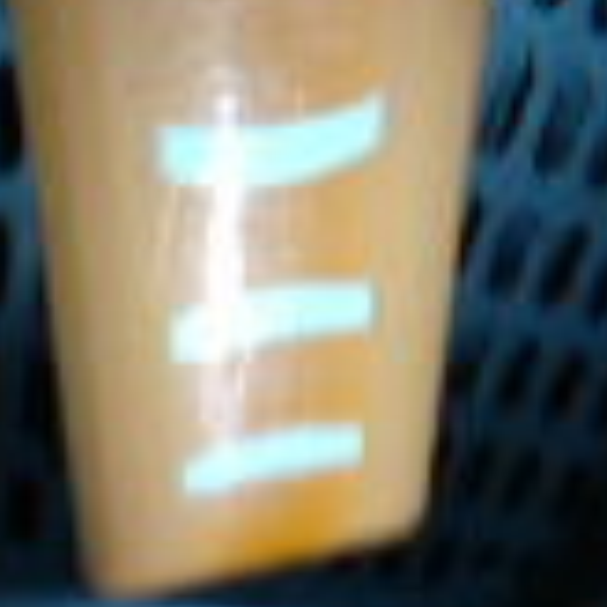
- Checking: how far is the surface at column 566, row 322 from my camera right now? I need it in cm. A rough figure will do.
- Around 17 centimetres.
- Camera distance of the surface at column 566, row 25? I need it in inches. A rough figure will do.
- Around 6 inches.
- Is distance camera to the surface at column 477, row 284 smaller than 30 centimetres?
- Yes.
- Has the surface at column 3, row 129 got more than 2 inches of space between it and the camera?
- Yes.
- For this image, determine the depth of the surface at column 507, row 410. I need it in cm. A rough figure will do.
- Around 18 centimetres.
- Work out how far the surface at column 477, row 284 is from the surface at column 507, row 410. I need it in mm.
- Around 23 millimetres.
